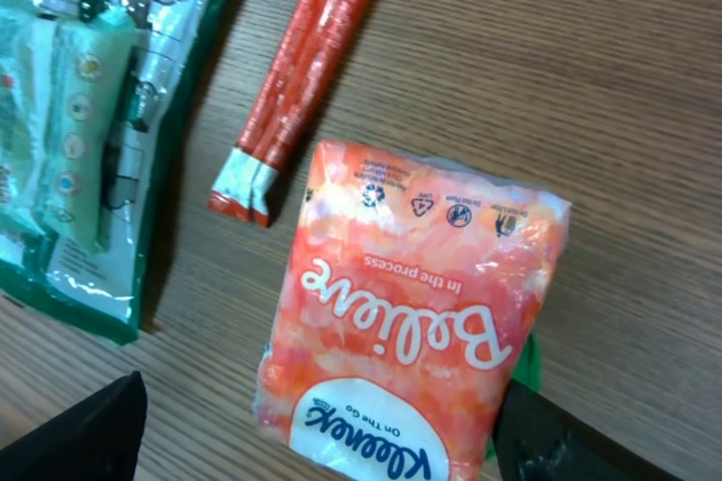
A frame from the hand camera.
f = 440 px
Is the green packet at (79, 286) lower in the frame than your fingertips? No.
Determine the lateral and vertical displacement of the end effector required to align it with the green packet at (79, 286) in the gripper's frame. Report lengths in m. Shift 0.139m left and 0.057m down.
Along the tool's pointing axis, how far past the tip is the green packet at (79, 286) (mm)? Around 142mm to go.
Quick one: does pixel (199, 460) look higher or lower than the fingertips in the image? Pixel (199, 460) is lower in the image.
